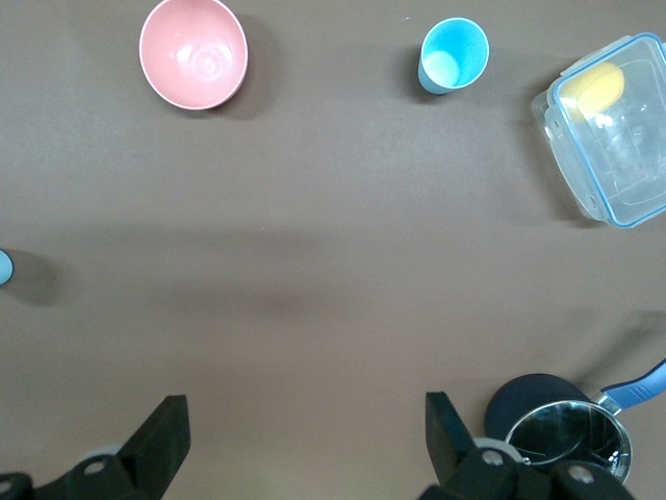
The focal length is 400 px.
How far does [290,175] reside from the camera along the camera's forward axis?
1.837 feet

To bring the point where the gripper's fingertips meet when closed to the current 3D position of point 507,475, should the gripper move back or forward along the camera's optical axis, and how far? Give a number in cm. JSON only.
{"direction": "back", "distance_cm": 6.7}

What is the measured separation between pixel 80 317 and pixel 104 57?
0.376m

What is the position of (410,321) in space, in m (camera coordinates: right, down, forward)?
(0.110, 0.102, 0.590)

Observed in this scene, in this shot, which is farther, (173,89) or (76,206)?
(76,206)

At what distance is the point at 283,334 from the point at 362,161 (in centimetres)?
27.6

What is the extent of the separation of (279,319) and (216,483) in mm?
303

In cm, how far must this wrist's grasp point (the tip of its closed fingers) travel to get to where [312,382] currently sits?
47.0

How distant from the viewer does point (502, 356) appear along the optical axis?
23.44 inches

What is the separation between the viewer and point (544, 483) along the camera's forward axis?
0.328ft

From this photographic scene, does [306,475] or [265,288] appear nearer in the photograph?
[265,288]

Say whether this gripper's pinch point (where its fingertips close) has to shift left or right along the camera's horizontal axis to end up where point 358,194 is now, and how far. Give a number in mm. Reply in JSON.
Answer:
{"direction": "right", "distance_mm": 43}

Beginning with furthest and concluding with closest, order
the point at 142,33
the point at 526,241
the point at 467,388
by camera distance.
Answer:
the point at 467,388 → the point at 526,241 → the point at 142,33

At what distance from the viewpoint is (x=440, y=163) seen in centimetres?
55.1

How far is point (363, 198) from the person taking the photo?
0.562m

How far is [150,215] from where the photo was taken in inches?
22.67

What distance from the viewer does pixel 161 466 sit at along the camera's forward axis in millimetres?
125

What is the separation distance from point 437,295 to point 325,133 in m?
0.278

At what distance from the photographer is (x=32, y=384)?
0.630 m

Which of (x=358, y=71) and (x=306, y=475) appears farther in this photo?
(x=306, y=475)

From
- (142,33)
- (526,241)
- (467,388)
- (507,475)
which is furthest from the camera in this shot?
(467,388)

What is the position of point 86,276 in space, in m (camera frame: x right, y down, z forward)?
(-0.370, 0.037, 0.595)

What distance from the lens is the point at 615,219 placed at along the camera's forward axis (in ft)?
1.586

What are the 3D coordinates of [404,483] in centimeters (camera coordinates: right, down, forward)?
(11.0, 37.0, 63.8)

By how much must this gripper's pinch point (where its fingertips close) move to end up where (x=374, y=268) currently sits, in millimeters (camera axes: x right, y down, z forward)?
(66, -36, 414)

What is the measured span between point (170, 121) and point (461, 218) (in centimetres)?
42.6

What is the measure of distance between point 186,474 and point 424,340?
0.441 m
